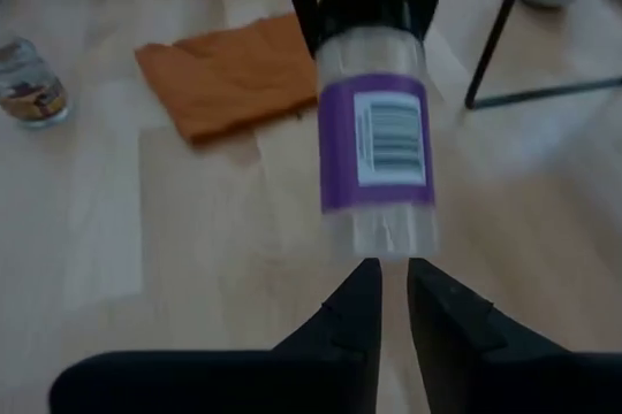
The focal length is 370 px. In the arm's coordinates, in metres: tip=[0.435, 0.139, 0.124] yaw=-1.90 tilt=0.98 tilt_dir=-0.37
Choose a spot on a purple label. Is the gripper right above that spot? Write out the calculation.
Purple label: pixel (372, 110)
Where the gripper would land: (363, 369)
Offset right in the image ~ -0.007 m (as if seen from straight overhead; perspective puts the point's pixel right of the landing spot)
Offset up in the image ~ 0.063 m
Image right, in the arm's axes = (cos(yaw), sin(yaw)) = (cos(-1.90), sin(-1.90)) = (-0.323, -0.946)
Image up, in the arm's axes = (-sin(yaw), cos(yaw)) = (0.946, -0.323)
Move = offset right * image right + offset up * image up = -0.007 * (-0.323, -0.946) + 0.063 * (0.946, -0.323) = (0.062, -0.014) m
Goal = tip + move = (0.435, 0.139) + (0.062, -0.014) = (0.497, 0.125) m
Length of the move = sqrt(0.062**2 + (-0.014)**2) = 0.064 m
Lined up (within 0.02 m)? 0.064 >= 0.02, so no
